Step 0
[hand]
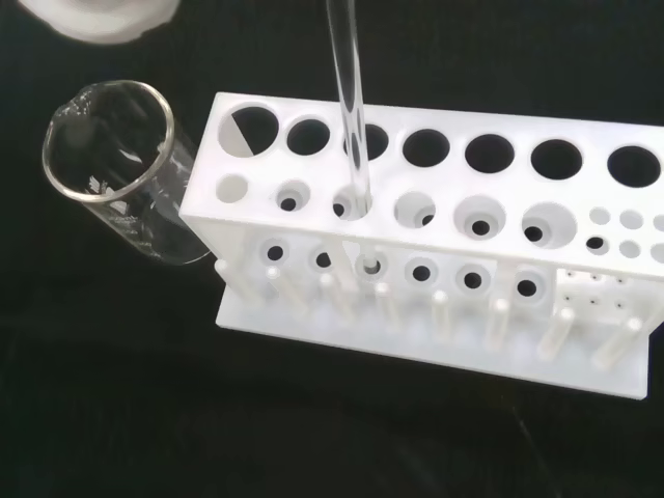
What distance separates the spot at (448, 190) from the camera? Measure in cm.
28.0 centimetres
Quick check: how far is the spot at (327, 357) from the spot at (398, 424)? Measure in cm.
5.3 centimetres
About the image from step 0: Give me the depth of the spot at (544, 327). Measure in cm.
33.0 centimetres
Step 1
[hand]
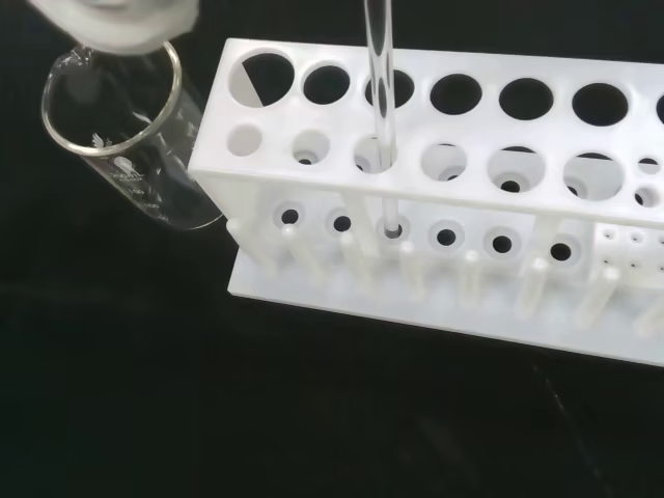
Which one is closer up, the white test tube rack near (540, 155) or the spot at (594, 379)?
the white test tube rack near (540, 155)
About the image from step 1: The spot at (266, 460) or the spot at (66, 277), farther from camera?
the spot at (66, 277)
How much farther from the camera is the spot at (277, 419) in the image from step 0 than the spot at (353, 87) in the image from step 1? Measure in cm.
6.4 centimetres
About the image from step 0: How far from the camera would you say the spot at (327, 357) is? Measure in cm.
35.1 centimetres
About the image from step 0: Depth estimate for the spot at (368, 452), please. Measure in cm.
32.8 centimetres
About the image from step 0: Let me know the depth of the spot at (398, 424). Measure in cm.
33.1 centimetres
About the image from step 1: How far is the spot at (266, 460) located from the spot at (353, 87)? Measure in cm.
18.2 centimetres
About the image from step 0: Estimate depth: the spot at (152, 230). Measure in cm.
34.0 centimetres
